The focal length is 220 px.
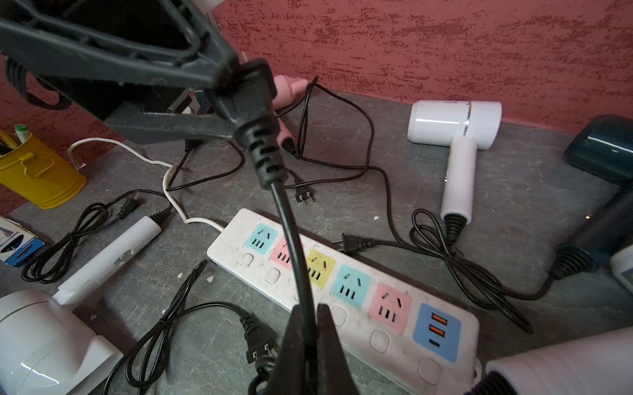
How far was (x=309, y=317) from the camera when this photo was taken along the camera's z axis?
0.077 m

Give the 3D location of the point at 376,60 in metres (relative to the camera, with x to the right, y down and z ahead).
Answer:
(0.140, -0.269, 0.482)

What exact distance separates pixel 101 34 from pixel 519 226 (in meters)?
0.395

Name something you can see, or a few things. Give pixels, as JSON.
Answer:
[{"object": "cord", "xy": [290, 239]}]

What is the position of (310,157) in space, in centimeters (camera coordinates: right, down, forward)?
(-0.4, -6.4, 42.1)

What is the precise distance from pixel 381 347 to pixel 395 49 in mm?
480

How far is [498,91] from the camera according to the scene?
39.1cm

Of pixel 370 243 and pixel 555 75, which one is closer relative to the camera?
pixel 370 243

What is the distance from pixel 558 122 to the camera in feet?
1.222

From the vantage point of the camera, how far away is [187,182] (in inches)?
17.21

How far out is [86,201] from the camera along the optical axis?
17.75 inches

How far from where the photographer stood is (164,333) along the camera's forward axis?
0.853ft

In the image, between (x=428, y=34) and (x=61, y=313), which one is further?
(x=428, y=34)

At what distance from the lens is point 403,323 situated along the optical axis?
20.8 cm

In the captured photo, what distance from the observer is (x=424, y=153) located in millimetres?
378

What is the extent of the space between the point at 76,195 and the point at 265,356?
1.762 feet

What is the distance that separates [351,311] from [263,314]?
10.7 centimetres

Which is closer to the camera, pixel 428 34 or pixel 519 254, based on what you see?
pixel 519 254
